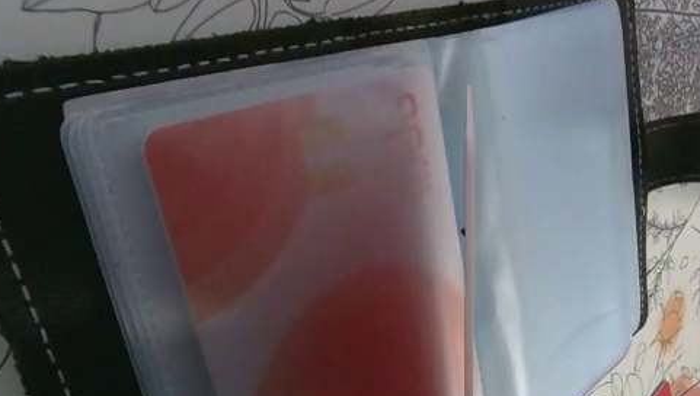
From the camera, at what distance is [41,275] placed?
8.3 cm

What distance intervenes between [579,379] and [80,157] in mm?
124

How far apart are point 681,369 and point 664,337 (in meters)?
0.024

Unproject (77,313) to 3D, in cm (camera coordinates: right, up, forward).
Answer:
(-3.4, -1.5, 8.6)

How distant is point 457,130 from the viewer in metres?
0.118

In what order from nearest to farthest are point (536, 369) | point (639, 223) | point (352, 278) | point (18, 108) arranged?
point (18, 108), point (352, 278), point (536, 369), point (639, 223)

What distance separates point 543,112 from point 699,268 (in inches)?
5.18

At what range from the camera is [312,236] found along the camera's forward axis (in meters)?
0.101

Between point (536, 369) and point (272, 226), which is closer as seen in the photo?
point (272, 226)

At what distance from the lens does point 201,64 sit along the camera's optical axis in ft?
0.313

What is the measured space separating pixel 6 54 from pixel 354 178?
0.160ft

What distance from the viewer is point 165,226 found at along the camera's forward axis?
0.088 m

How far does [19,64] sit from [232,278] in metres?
0.037

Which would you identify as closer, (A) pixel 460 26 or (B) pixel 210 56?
(B) pixel 210 56

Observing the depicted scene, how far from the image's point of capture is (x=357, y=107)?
105 millimetres

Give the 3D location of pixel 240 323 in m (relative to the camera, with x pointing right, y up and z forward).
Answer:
(-0.016, -0.019, 0.096)

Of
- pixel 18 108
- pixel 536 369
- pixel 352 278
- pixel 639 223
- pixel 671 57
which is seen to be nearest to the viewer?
pixel 18 108

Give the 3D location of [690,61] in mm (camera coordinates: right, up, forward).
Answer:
(114, 46, 197)

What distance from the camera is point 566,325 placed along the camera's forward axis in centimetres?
14.3

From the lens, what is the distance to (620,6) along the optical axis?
15.8cm

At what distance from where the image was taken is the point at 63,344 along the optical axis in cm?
8.5

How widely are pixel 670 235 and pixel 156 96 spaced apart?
176mm

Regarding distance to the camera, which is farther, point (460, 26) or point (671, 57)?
point (671, 57)
